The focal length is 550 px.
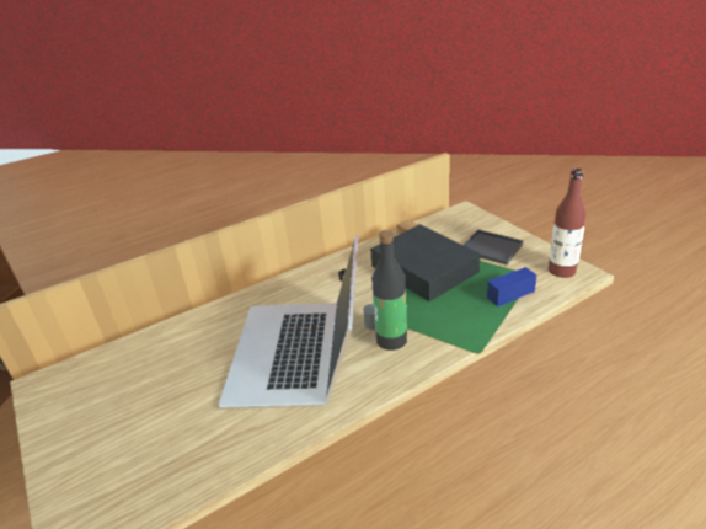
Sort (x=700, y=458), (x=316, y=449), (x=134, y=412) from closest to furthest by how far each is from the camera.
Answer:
(x=316, y=449), (x=134, y=412), (x=700, y=458)

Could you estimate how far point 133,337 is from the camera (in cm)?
143.1

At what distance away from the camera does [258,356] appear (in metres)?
1.315

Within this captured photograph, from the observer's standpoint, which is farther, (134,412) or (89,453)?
(134,412)

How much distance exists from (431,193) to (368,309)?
2.408 ft

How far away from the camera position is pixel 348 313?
1.106 metres

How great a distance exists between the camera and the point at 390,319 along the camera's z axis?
1257mm

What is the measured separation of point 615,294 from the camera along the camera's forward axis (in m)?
2.605

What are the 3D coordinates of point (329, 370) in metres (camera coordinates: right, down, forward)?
(-0.054, 0.240, 1.248)

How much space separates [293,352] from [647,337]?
68.94 inches

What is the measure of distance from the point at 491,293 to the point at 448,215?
19.02 inches

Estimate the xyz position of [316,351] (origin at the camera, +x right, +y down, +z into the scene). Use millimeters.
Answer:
(-86, 206, 1311)

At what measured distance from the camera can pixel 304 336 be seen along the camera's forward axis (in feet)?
4.461

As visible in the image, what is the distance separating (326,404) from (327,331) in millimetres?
234

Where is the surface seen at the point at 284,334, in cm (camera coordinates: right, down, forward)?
(-16.9, 17.3, 137.4)

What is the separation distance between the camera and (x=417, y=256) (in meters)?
1.523

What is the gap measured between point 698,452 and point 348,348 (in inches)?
54.24

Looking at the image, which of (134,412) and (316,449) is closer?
(316,449)

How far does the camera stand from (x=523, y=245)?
5.406 feet

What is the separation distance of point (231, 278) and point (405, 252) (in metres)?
0.530

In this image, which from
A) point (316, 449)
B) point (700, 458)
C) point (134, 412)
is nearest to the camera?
point (316, 449)

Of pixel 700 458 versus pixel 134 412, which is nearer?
pixel 134 412

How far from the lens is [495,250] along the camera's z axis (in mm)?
1632
